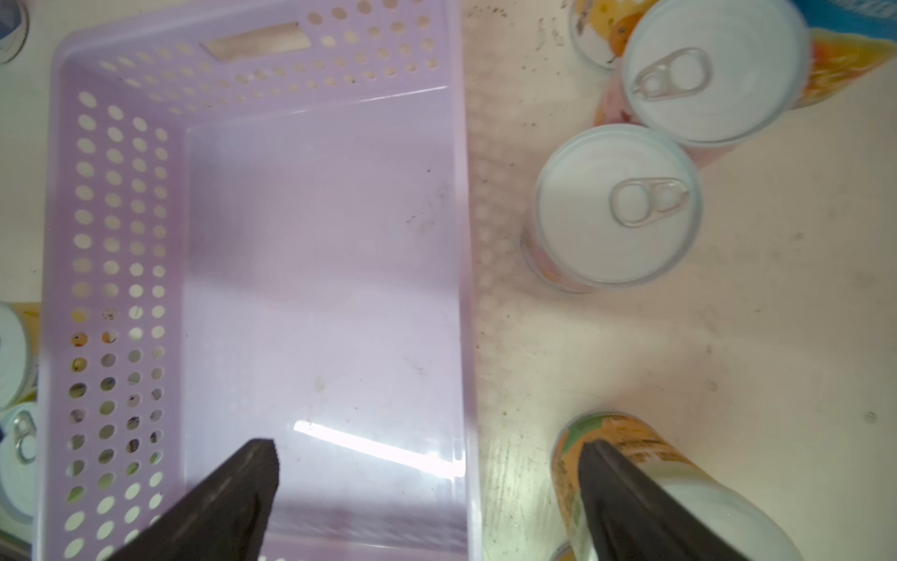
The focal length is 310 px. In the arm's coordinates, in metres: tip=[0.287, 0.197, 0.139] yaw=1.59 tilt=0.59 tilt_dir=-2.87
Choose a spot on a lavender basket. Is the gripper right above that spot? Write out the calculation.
Lavender basket: pixel (257, 279)
Spot straight below the gripper: (465, 377)
Offset right in the image ≈ -0.169 m
Offset up in the image ≈ 0.067 m
Image right, in the arm's axes = (cos(yaw), sin(yaw)) = (cos(1.59), sin(1.59)) = (-0.019, 1.000)
Image up, in the arm's axes = (-sin(yaw), cos(yaw)) = (-1.000, -0.019)
Move = offset right × image right + offset up × image up = -0.169 × (-0.019, 1.000) + 0.067 × (-1.000, -0.019) = (-0.064, -0.170) m
Goal = tip + move = (0.287, 0.197) + (-0.064, -0.170) = (0.223, 0.027) m
Length of the move = √((-0.064)² + (-0.170)²) = 0.182 m
Lined up (within 0.02 m)? 0.182 ≥ 0.02, so no
